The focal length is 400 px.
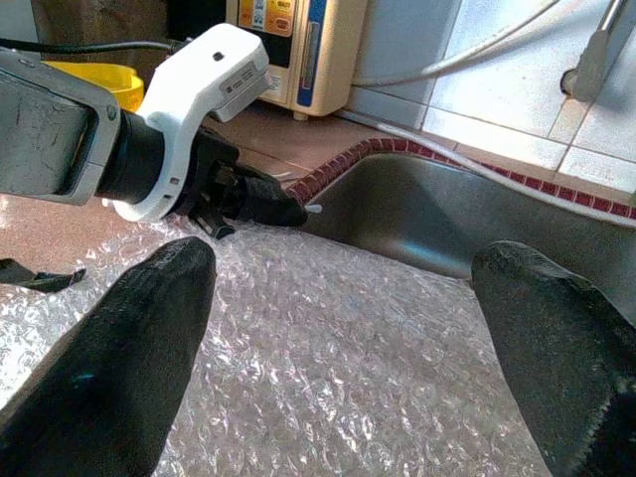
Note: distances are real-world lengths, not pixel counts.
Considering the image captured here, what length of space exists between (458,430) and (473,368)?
30mm

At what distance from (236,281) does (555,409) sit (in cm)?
13.8

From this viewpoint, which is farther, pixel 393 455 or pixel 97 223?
pixel 97 223

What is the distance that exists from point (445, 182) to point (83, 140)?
41.9 centimetres

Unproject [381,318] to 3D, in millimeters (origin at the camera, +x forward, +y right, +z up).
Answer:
(176, 29, -37)

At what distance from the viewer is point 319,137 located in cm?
46.3

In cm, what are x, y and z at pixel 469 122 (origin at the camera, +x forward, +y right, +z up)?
(54.1, 20.9, 15.3)

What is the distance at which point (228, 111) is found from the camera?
21.0 centimetres

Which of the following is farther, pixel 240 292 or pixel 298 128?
pixel 298 128

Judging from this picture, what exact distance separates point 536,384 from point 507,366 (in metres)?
0.011

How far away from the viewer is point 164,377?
7.1 cm

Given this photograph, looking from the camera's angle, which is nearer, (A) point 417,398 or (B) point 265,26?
(A) point 417,398

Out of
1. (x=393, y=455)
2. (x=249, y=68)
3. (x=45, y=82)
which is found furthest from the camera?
(x=249, y=68)

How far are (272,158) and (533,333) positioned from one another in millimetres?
336

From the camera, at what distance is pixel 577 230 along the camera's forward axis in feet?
1.473

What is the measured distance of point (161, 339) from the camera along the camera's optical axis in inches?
2.70

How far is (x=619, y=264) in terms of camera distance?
0.443 m

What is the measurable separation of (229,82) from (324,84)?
0.265 metres

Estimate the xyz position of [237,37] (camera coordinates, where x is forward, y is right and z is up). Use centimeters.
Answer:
(20.6, -4.1, 10.3)

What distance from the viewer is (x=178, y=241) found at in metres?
0.093

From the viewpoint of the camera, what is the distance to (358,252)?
208mm

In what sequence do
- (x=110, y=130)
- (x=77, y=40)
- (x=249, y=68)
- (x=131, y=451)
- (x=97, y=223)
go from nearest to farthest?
(x=131, y=451) < (x=110, y=130) < (x=249, y=68) < (x=97, y=223) < (x=77, y=40)

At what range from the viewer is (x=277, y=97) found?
465 mm
